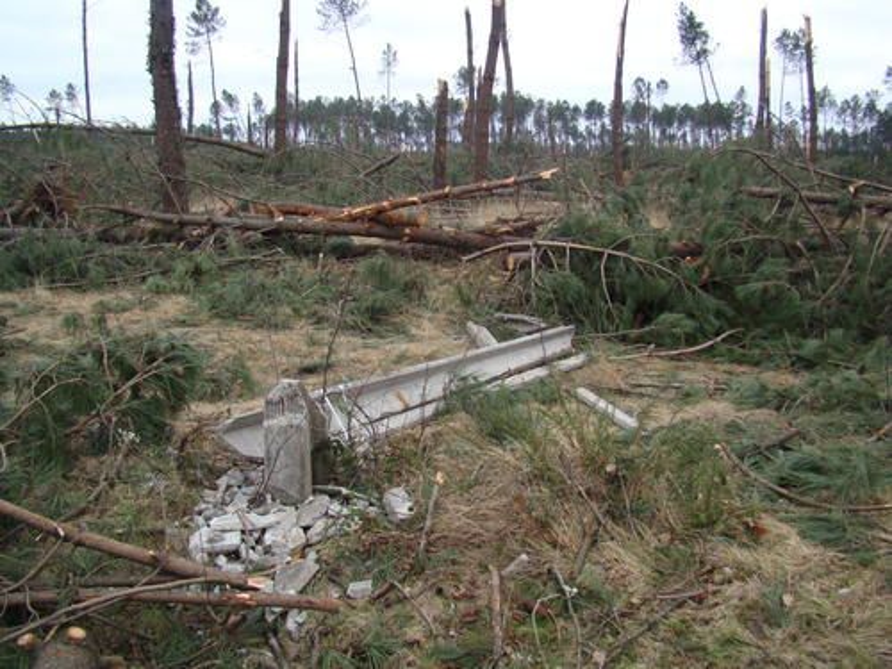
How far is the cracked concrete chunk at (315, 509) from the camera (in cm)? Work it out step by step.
Edge pixels: (297, 524), (327, 495)
Real span ≈ 16.7 cm
Span in the image = √((327 − 297)² + (524 − 495)²) = 42 px
Focal length ≈ 800 px
Depth = focal length × real span ÷ span in the image = 800 × 16.7 ÷ 42 = 318.1 cm
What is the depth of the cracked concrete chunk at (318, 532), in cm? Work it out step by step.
Edge pixels: (332, 518), (308, 544)
Real span ≈ 13.8 cm
Span in the image = √((332 − 308)² + (544 − 518)²) = 35 px
Depth = focal length × real span ÷ span in the image = 800 × 13.8 ÷ 35 = 315.4 cm
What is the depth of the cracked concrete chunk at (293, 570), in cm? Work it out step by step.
Edge pixels: (274, 589), (318, 557)
Real span ≈ 19.2 cm
Span in the image = √((318 − 274)² + (589 − 557)²) = 54 px
Depth = focal length × real span ÷ span in the image = 800 × 19.2 ÷ 54 = 284.4 cm
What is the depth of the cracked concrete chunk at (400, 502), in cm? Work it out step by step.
Edge pixels: (398, 486), (398, 521)
Real span ≈ 14.2 cm
Span in the image = 521 − 486 = 35 px
Depth = focal length × real span ÷ span in the image = 800 × 14.2 ÷ 35 = 324.6 cm
